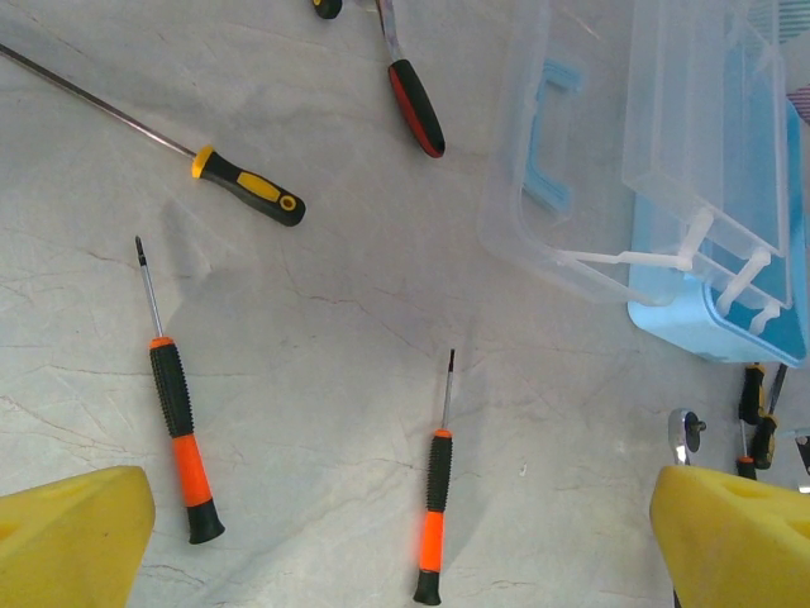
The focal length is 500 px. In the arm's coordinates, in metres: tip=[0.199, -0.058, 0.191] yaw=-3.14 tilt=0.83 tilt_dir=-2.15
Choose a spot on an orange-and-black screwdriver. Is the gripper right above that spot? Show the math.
Orange-and-black screwdriver: pixel (206, 526)
Where the gripper would land: (213, 444)
Offset right in the image ≈ -0.002 m
Offset up in the image ≈ -0.035 m
Image right, in the arm's axes = (cos(yaw), sin(yaw)) = (cos(-3.14), sin(-3.14)) = (-1.000, -0.002)
Image up, in the arm's axes = (-sin(yaw), cos(yaw)) = (0.002, -1.000)
Move = offset right * image right + offset up * image up = -0.002 * (-1.000, -0.002) + (-0.035) * (0.002, -1.000) = (0.002, 0.035) m
New position = tip + move = (0.199, -0.058) + (0.002, 0.035) = (0.201, -0.023) m
Length of the move = sqrt(0.002^2 + 0.035^2) = 0.035 m
Lined up (within 0.02 m)? 0.035 >= 0.02, so no
